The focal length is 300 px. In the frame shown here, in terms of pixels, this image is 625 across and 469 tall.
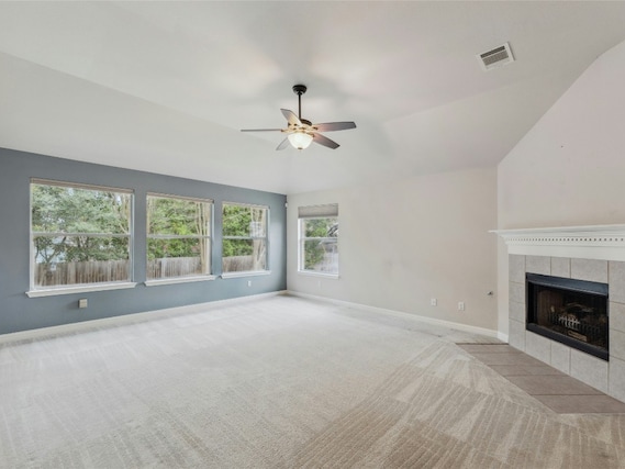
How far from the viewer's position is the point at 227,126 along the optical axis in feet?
14.2

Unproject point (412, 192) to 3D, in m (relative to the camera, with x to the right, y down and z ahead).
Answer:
(1.73, -0.72, 5.23)

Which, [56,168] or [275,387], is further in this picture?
[56,168]

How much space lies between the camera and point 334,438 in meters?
2.12

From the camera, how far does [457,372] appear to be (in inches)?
124

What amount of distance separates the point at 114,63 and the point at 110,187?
105 inches

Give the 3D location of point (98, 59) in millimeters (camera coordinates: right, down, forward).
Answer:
(-1925, -1570, 2748)

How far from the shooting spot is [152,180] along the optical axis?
17.5 ft

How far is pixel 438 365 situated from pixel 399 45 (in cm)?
318

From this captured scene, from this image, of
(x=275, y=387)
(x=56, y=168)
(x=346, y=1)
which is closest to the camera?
(x=346, y=1)

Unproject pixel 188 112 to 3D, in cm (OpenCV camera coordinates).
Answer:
(-157, -154, 386)

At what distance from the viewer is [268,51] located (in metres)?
2.58

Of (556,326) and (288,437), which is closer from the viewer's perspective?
(288,437)

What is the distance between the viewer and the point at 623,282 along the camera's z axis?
104 inches

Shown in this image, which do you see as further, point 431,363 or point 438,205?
point 438,205

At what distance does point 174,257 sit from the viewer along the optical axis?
570cm

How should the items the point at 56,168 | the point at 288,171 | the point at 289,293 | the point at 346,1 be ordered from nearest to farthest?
the point at 346,1
the point at 56,168
the point at 288,171
the point at 289,293

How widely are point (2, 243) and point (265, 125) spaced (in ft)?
12.4

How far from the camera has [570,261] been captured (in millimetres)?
3170

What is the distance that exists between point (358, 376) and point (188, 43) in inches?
134

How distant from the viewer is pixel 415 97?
334cm

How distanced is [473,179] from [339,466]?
4144 mm

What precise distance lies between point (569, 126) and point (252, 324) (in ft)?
15.7
